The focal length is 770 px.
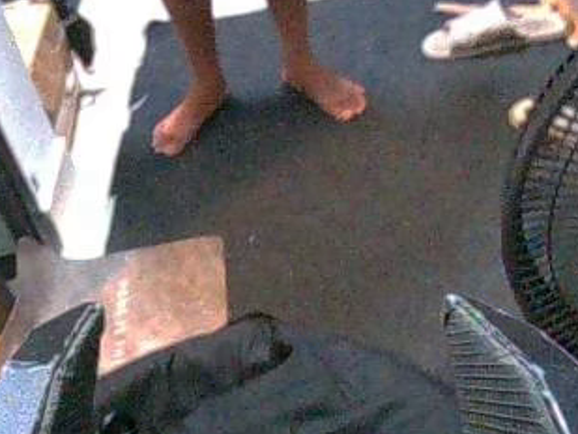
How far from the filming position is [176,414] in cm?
40.1

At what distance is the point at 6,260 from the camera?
41.10 inches

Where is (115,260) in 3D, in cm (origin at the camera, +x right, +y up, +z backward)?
(-25.9, -6.6, -111.4)

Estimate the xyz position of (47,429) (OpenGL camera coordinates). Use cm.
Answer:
(-2.6, -2.3, -7.8)

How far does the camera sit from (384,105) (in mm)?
1297

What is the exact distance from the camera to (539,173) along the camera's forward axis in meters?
0.50

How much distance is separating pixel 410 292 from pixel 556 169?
21.32 inches

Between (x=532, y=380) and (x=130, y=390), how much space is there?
0.35 meters

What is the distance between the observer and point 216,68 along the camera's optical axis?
4.303ft

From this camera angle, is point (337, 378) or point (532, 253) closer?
point (337, 378)

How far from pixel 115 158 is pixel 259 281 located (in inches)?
15.11

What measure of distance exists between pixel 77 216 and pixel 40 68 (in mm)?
260

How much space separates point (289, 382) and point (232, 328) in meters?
0.05

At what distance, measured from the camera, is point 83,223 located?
1.18 m

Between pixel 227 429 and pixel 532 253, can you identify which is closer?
pixel 227 429

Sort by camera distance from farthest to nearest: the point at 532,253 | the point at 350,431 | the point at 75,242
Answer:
the point at 75,242
the point at 532,253
the point at 350,431

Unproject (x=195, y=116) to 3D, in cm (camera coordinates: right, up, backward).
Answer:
(-16.0, 17.0, -129.6)

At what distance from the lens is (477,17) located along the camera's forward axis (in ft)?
4.47

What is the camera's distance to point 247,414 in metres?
0.38

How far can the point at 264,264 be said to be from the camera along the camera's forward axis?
108.7 centimetres

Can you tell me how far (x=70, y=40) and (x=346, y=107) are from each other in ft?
1.73

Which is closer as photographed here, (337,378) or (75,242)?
(337,378)

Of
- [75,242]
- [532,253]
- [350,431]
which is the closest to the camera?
[350,431]
